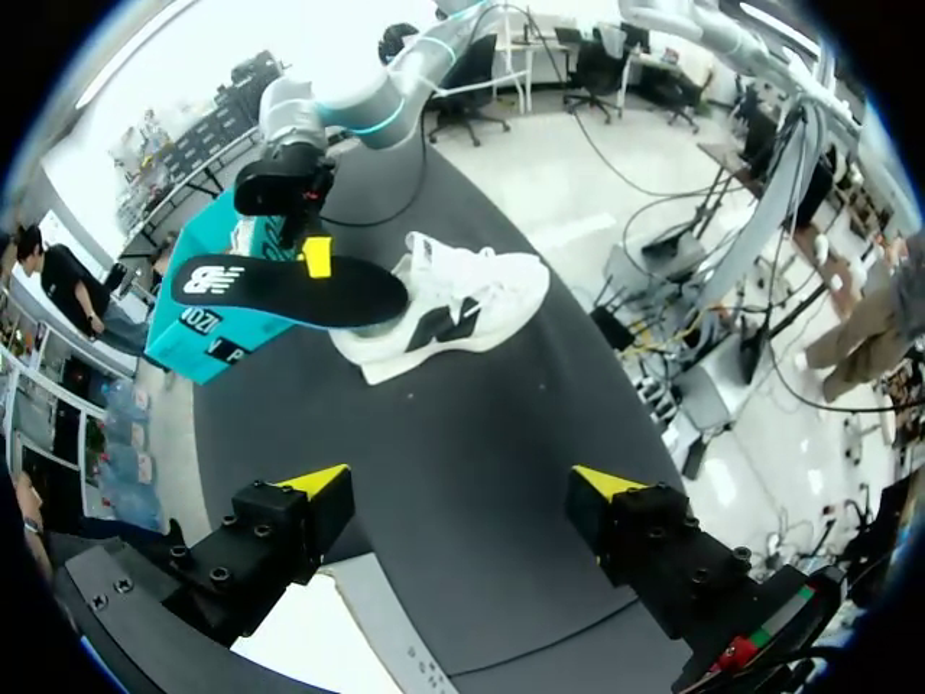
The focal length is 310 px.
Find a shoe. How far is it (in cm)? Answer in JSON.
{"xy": [473, 300], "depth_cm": 35.5}
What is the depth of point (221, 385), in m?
0.437
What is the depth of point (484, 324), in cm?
37.4
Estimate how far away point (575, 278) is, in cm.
134.7
